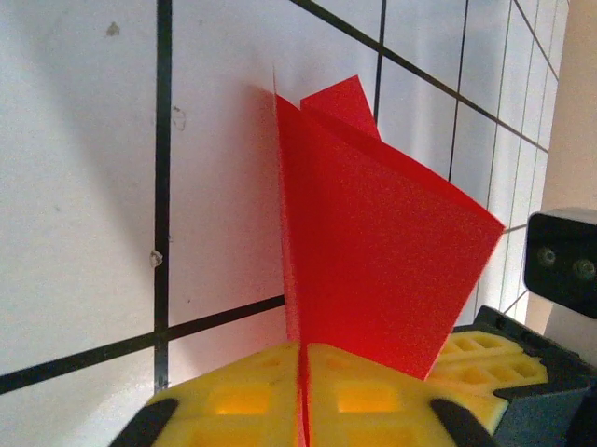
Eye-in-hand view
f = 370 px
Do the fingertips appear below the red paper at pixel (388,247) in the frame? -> Yes.
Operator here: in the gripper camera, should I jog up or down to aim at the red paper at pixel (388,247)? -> Up.
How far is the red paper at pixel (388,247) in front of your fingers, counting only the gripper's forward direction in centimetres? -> 2.3 centimeters more.
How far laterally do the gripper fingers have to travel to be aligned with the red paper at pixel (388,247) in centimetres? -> Just about 2.5 centimeters right.
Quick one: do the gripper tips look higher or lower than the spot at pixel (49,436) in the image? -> In the image, the gripper tips appear higher than the spot at pixel (49,436).
